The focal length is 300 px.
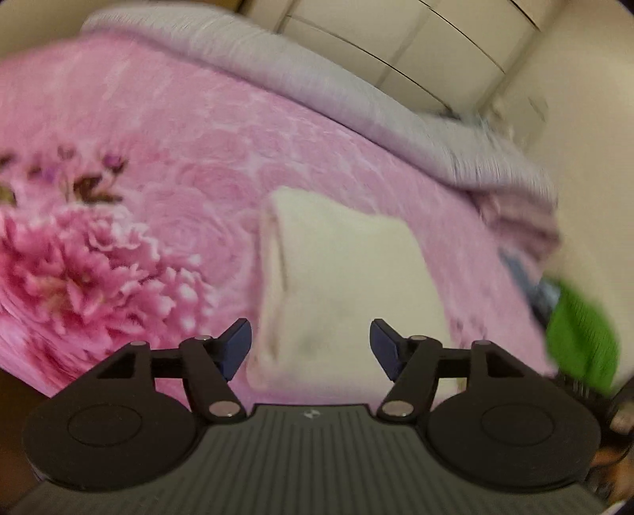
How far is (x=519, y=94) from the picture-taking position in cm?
147.5

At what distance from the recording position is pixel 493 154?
93.8 centimetres

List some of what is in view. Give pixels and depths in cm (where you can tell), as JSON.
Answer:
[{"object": "grey-lilac quilt", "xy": [317, 79], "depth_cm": 73.7}, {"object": "green garment", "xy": [578, 337]}, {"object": "pink flowered bedspread", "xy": [138, 178], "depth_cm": 30.0}, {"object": "cream-white folded cloth", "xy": [344, 285]}]

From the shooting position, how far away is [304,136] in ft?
2.03

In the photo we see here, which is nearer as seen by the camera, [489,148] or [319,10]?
[489,148]

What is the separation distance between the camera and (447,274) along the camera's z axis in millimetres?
522

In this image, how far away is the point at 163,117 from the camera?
416 mm

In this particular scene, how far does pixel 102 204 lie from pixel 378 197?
0.50 m

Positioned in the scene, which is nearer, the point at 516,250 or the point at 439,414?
the point at 439,414

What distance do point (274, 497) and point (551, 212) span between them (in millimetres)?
1371

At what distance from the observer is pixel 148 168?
320 millimetres

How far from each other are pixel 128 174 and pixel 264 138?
0.29 m

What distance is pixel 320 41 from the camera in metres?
1.54

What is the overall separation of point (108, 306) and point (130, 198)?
13.4 cm

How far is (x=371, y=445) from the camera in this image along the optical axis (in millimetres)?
50

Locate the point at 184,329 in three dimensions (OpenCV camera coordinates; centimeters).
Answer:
(-10.5, 5.9, 22.3)

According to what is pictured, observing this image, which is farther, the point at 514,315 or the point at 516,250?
the point at 516,250

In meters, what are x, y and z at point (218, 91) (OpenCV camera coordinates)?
(-0.216, -0.381, 0.583)
